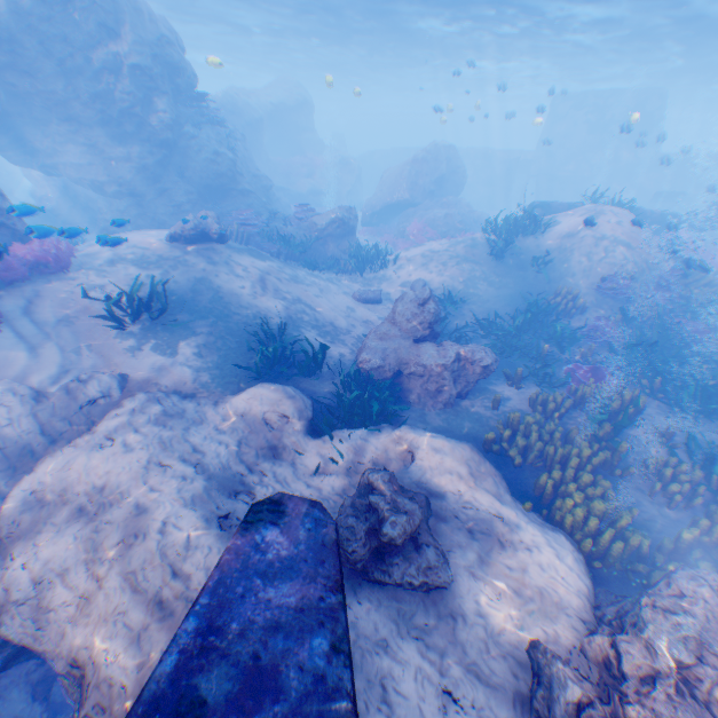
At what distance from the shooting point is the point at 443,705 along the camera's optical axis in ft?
12.3

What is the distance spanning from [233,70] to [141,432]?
55659 millimetres

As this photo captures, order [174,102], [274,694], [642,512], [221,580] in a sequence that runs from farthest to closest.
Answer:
1. [174,102]
2. [642,512]
3. [221,580]
4. [274,694]

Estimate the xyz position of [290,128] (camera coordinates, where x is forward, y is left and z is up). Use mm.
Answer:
(33270, 6259, 20988)

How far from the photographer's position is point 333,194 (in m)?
32.6

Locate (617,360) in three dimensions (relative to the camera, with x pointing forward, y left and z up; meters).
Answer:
(10.54, -7.47, -0.03)

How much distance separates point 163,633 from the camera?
3910 mm

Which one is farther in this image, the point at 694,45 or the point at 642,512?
the point at 694,45

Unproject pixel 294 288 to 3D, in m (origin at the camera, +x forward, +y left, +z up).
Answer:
(11.94, 2.09, 2.32)

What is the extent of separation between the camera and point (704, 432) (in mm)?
8506

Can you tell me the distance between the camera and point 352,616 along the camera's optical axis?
4.25 m

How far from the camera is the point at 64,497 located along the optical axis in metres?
5.55

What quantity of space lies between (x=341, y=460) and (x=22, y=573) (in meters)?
4.49

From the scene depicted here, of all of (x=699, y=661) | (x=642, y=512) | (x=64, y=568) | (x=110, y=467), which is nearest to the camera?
(x=699, y=661)

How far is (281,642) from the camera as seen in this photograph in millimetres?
2796

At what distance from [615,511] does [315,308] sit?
8789mm

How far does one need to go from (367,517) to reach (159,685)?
2.64m

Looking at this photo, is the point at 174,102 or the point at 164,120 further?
the point at 174,102

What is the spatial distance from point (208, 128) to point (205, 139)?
4.88ft

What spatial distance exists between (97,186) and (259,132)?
52.7 ft

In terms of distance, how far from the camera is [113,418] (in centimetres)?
669

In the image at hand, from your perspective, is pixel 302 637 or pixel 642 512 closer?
pixel 302 637

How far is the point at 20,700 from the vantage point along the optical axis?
5.89 metres
